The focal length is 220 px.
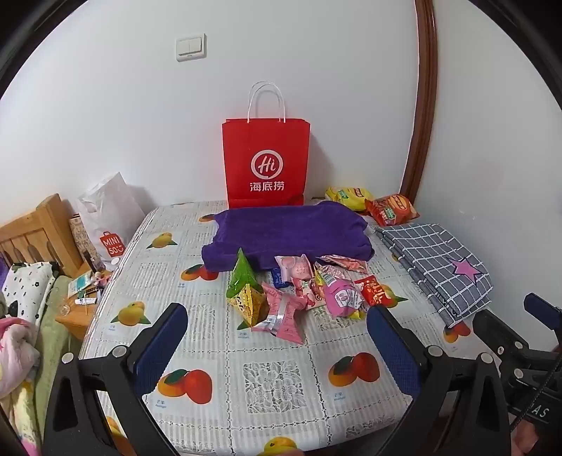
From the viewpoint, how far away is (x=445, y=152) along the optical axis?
542 millimetres

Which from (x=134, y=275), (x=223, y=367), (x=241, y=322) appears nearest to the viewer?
(x=223, y=367)

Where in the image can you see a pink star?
[466,269]

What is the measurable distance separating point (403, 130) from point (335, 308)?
2.436 feet

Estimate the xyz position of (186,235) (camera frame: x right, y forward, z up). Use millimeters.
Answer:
(-245, 543, 23)

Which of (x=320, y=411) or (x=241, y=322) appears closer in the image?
(x=320, y=411)

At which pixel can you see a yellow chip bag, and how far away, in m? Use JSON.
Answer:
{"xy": [348, 197], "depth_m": 0.661}

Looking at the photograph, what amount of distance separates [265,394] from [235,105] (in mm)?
688

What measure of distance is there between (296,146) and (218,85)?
0.303m

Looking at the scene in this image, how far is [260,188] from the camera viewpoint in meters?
0.595

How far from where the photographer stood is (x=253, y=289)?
13.09 inches

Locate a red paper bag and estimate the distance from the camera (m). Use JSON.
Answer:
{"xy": [266, 163], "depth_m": 0.550}

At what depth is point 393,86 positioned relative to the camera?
1.727 feet

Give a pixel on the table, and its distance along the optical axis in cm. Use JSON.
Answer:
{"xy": [267, 382], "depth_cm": 25.2}

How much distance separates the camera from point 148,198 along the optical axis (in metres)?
0.662

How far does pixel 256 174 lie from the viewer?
567 millimetres

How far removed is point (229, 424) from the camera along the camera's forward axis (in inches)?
7.81

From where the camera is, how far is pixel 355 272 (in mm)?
443

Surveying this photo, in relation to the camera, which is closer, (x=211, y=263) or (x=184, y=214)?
(x=211, y=263)

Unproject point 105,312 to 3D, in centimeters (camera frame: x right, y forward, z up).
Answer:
(-34.2, 31.1, -13.6)

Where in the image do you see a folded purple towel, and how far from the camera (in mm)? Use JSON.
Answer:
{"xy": [288, 233], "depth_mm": 548}

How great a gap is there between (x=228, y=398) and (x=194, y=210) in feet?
1.861
